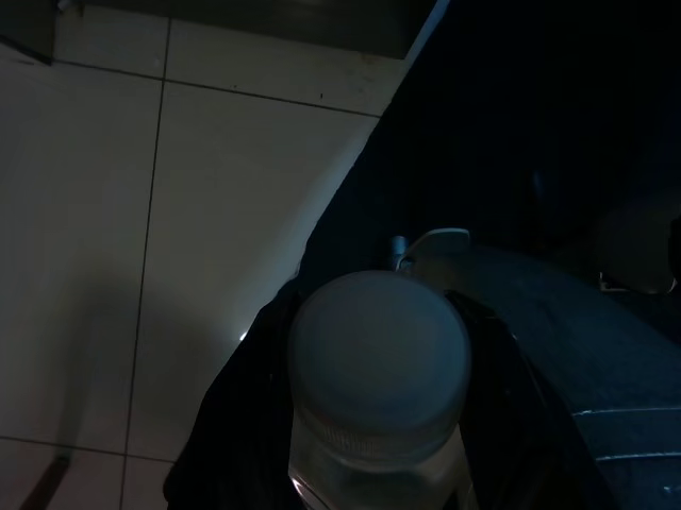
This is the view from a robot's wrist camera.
1. Does point (131,432) or point (427,303) sit farther from the camera?
[A] point (427,303)
[B] point (131,432)
B
2. What distance is the pale cap @ (377,361) from the camera at?
[A] 38 millimeters
[B] 77 millimeters
[C] 318 millimeters
[D] 156 millimeters
B
3. Is it the case that point (334,152) lies farther from the camera than point (426,305)?
[A] No
[B] Yes
B
4. How far do you reckon point (334,152) is from the pale cap @ (377,361)?
[A] 326 millimeters
[B] 591 millimeters
[C] 1073 millimeters
B
